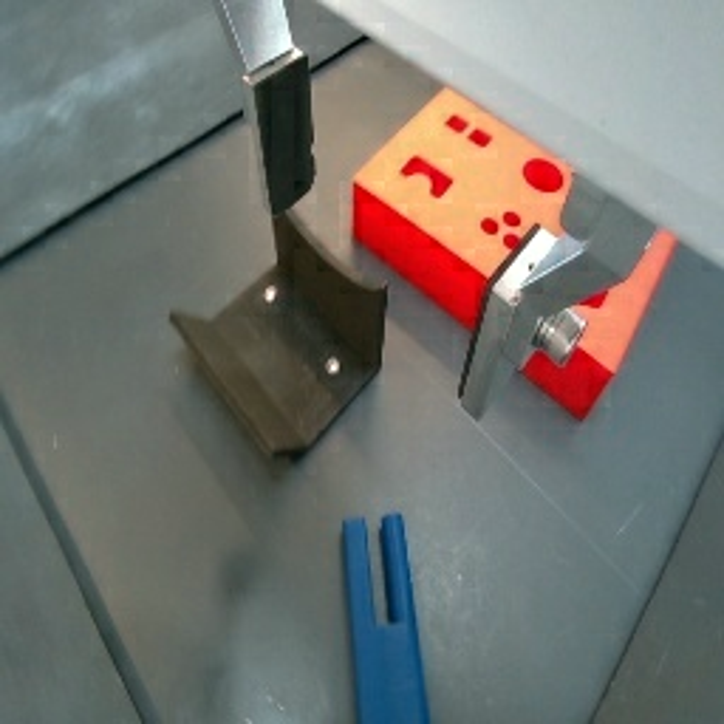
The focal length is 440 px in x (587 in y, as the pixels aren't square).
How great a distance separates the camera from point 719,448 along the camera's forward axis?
31.6 centimetres

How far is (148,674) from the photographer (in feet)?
0.829

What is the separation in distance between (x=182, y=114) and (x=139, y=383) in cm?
23.7

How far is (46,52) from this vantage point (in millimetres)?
399

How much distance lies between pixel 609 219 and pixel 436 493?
240 mm

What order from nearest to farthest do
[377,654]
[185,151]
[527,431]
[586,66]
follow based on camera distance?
[586,66]
[377,654]
[527,431]
[185,151]

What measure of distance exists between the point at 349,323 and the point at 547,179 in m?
0.212

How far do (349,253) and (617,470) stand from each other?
0.251m

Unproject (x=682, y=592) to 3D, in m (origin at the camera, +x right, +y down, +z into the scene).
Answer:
(0.197, 0.103, 0.261)

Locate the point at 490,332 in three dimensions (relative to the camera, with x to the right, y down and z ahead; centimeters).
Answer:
(3.5, -0.6, 11.2)

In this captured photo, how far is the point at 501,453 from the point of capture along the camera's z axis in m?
0.318

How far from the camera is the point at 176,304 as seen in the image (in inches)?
14.68

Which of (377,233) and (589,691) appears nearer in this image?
(589,691)

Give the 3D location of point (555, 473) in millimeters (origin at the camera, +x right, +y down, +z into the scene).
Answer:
(144, 60, 312)

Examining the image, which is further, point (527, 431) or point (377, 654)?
point (527, 431)

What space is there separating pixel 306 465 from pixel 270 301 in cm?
11.2

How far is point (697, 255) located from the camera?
0.410 metres

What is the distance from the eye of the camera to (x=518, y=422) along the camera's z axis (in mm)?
329

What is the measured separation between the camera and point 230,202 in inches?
16.95

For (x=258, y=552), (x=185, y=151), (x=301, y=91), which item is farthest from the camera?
(x=185, y=151)

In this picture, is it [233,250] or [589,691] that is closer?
[589,691]

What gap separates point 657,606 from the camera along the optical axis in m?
0.264

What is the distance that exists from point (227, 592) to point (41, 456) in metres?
0.159
